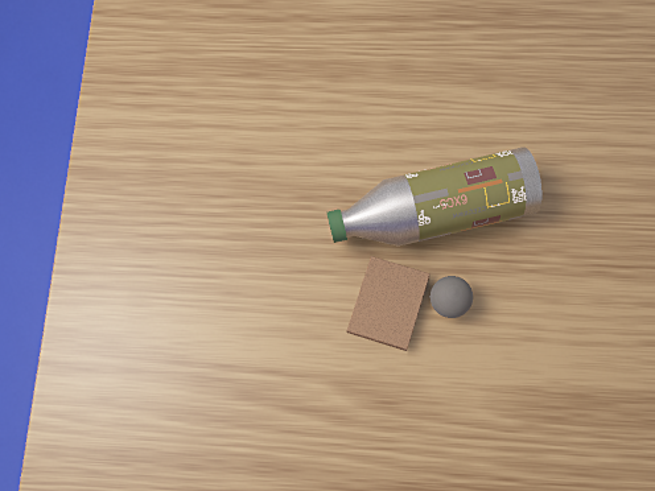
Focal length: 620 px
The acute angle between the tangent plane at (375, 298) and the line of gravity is 90 deg.
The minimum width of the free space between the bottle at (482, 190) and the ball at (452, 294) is 3.9cm.
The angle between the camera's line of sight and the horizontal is 73 deg.
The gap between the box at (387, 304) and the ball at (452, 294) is 0.6cm.
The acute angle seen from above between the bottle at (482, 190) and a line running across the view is 13 deg.
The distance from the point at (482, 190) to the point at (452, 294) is 9.7cm.
